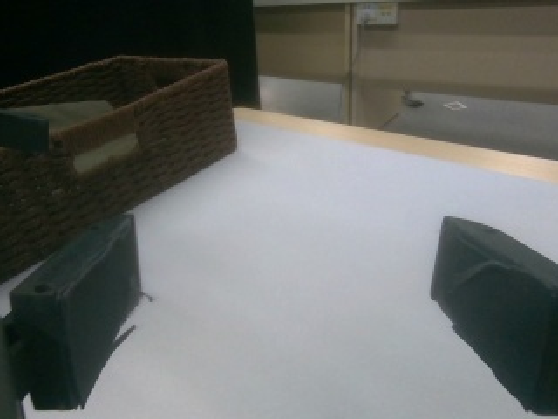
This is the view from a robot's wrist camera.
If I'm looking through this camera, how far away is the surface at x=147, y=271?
13.5 inches
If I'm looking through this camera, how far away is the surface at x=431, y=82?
64.4 inches
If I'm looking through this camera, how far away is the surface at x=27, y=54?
41.9 inches
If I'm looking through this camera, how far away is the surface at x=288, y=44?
76.8 inches
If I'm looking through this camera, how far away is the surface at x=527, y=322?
2.3 inches
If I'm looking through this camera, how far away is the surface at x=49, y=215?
14.2 inches
